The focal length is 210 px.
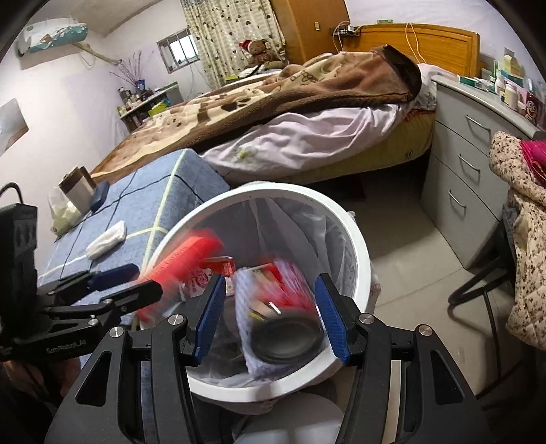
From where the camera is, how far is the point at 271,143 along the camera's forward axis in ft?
1.851

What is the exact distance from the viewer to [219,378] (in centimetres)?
15.9

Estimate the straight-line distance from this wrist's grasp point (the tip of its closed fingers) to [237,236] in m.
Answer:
0.175

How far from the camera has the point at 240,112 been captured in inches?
22.19

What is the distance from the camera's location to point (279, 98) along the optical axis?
0.559 metres

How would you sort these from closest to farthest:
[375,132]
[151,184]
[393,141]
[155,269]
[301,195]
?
[155,269] < [301,195] < [151,184] < [375,132] < [393,141]

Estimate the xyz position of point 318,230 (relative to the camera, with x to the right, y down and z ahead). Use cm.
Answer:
(6.0, 0.5, 24.5)

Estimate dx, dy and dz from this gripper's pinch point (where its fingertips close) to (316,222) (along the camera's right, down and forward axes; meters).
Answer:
(0.056, -0.042, 0.112)

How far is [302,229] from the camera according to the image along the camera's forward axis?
0.277 metres

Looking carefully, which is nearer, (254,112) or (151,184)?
(151,184)

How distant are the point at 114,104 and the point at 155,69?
27.84 inches

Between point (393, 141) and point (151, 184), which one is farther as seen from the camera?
point (393, 141)

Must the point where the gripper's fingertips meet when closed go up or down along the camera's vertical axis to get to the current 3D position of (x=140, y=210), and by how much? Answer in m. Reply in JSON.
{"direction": "up", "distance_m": 0.066}

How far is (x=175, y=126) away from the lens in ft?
3.084

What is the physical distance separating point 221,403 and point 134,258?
0.737ft

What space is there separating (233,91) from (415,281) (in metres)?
1.479

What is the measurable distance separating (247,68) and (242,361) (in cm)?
271.0

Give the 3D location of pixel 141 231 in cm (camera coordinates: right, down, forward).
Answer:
(-19.9, 0.7, 29.0)

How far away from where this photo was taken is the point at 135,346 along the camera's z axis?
2.43 inches

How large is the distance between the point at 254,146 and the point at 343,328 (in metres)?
0.562

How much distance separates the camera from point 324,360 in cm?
11.8

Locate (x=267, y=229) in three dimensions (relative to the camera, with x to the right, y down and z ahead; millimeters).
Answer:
(0, 4, 295)

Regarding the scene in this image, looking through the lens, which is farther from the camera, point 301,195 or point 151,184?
point 151,184

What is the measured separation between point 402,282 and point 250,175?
1.999 ft

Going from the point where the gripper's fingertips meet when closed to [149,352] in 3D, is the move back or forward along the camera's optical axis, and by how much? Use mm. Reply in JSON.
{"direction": "back", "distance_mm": 67}

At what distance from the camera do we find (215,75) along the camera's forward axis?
6.714ft

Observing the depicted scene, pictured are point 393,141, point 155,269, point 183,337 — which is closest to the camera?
point 183,337
